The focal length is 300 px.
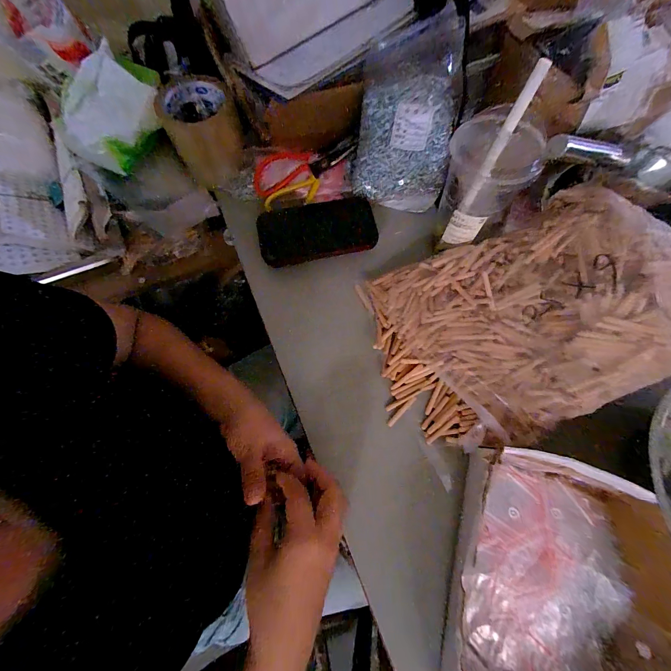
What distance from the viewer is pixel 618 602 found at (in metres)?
0.287

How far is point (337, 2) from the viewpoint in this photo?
0.368 meters

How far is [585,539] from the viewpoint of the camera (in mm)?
306

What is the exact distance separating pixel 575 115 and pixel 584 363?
30.3 cm

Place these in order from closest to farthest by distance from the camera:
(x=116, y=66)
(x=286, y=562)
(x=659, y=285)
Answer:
(x=286, y=562)
(x=659, y=285)
(x=116, y=66)

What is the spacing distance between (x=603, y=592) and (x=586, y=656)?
59 mm

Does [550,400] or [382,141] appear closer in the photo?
[550,400]

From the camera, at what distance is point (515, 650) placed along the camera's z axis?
27.8 centimetres

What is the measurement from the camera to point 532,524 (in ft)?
1.025

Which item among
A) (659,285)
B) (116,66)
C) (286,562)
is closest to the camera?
(286,562)

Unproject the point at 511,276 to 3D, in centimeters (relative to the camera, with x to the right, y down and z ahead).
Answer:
(20.8, -7.0, 35.1)

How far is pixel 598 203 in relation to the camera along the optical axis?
12.52 inches

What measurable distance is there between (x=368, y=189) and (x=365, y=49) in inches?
5.81

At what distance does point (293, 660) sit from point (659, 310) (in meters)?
0.454

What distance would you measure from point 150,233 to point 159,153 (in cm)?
12.7

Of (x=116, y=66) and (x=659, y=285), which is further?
(x=116, y=66)

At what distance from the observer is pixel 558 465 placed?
0.985ft

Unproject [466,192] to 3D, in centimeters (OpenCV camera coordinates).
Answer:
(15.9, -17.3, 36.0)

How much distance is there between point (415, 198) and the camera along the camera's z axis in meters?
0.457

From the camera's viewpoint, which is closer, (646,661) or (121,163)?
(646,661)

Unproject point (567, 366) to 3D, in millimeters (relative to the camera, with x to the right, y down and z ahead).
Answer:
(255, 34, 326)

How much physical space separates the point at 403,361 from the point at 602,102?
1.257 ft

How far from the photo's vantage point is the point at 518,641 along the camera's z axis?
0.277 metres
